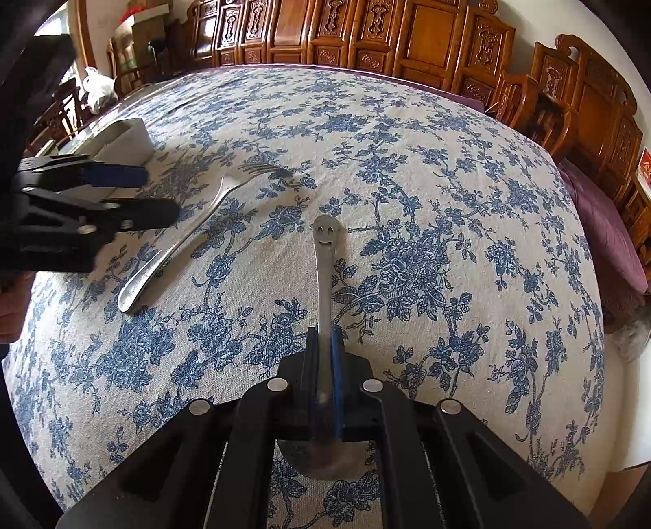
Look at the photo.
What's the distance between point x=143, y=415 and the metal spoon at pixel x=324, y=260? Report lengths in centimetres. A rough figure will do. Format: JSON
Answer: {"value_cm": 15}
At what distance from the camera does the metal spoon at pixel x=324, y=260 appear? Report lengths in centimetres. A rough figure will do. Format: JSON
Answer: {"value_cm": 15}
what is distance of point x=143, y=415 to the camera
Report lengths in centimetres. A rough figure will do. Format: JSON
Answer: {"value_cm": 10}
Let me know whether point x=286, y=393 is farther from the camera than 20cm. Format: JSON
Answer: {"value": false}
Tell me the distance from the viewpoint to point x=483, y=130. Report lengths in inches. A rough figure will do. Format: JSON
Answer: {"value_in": 12}
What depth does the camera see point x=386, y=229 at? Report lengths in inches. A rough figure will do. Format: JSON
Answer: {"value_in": 7}
